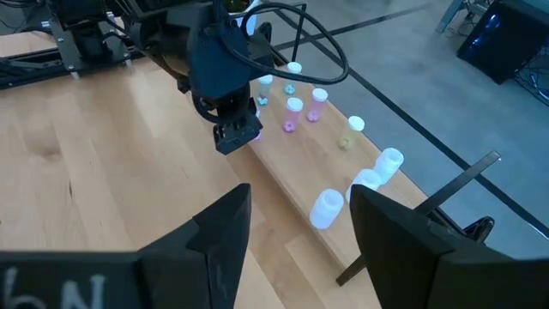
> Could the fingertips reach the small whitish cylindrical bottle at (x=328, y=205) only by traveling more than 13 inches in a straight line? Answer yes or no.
No.
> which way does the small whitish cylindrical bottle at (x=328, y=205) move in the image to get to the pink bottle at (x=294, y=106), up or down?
up
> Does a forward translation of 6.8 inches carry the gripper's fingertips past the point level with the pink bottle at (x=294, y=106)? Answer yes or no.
No.
